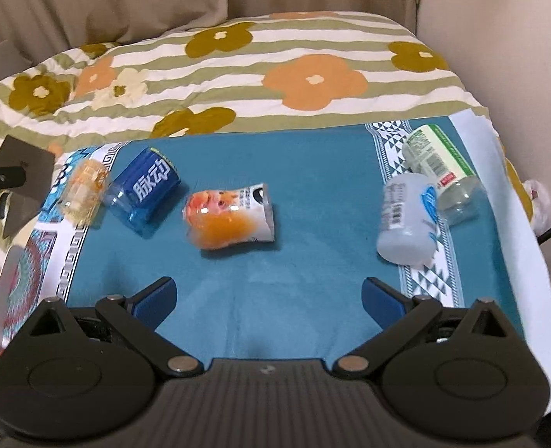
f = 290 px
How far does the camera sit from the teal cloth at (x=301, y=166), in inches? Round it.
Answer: 14 in, roughly.
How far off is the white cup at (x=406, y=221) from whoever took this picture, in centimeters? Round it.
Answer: I'd estimate 24 cm.
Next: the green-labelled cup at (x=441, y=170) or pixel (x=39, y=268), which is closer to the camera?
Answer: Should be the green-labelled cup at (x=441, y=170).
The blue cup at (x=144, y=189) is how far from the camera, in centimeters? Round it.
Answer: That's 30 cm.
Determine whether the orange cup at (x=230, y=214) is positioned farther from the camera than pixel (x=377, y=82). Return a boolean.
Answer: False
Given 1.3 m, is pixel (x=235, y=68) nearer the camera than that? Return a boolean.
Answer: True
